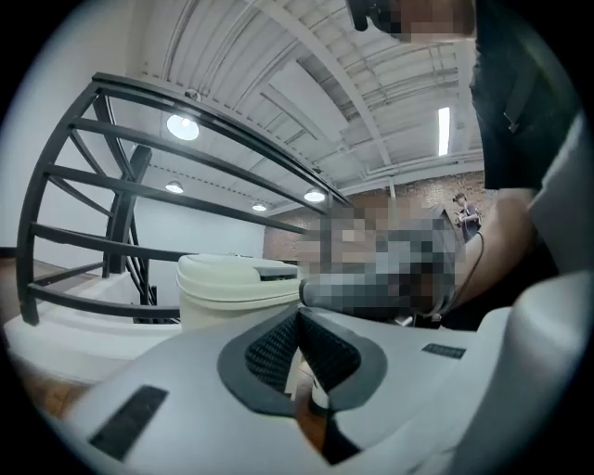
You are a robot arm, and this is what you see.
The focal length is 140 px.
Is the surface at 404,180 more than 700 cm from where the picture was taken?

no

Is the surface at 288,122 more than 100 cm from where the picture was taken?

yes

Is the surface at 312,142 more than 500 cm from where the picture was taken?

no

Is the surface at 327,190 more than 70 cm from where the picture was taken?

yes

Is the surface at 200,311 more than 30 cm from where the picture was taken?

no

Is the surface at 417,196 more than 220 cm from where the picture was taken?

yes

